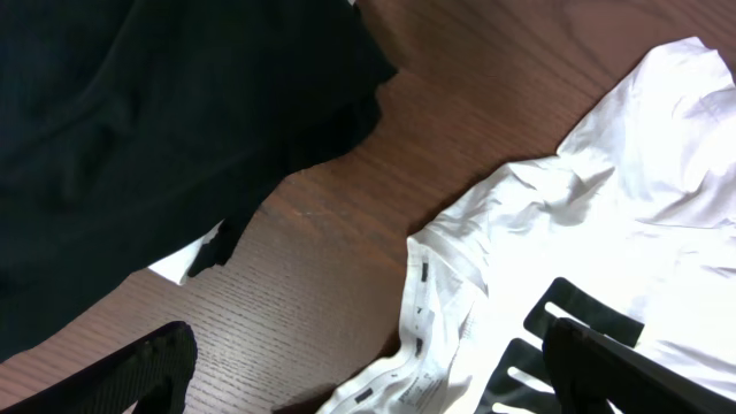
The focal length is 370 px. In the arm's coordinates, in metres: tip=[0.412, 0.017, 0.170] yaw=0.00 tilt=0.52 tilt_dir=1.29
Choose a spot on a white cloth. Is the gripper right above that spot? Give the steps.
White cloth: pixel (606, 216)
Where the gripper would land: (331, 262)
Offset right in the image ≈ 0.217 m
Offset up in the image ≈ 0.036 m
Image right, in the arm's axes = (cos(yaw), sin(yaw)) = (cos(0.00), sin(0.00)) = (1.000, 0.000)
Image up, in the arm's axes = (-sin(yaw), cos(yaw)) = (0.000, 1.000)
Move = offset right × image right + offset up × image up = 0.217 × (1.000, 0.000) + 0.036 × (0.000, 1.000) = (0.217, 0.036) m
Goal = tip + move = (0.412, 0.017) + (0.217, 0.036) = (0.629, 0.053) m
Distance to move = √(0.217² + 0.036²) = 0.220 m
Lined up (within 0.02 m)? 0.220 ≥ 0.02, so no
